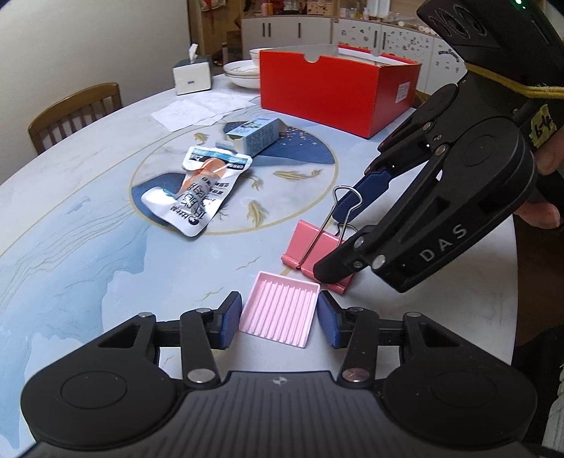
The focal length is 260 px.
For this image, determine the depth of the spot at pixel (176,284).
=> 17.9 centimeters
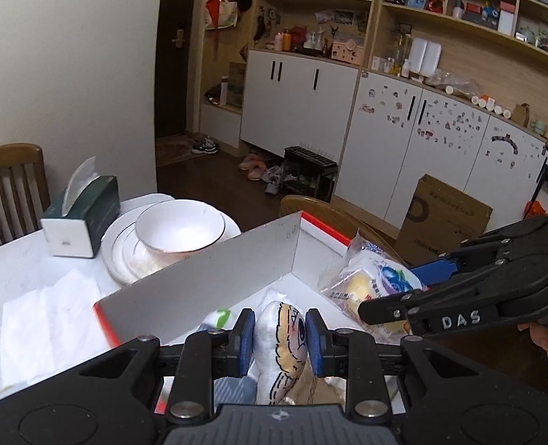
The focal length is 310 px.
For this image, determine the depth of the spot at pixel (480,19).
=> 123.4 centimeters
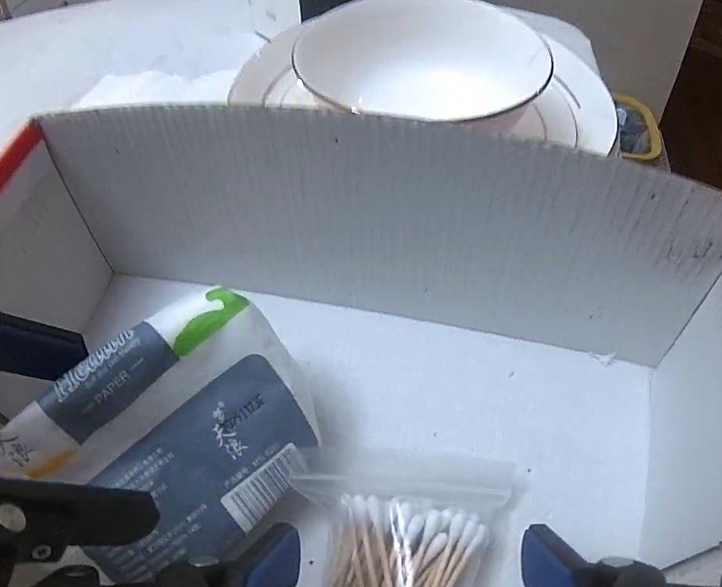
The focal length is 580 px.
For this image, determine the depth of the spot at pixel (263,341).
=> 19.8 centimeters
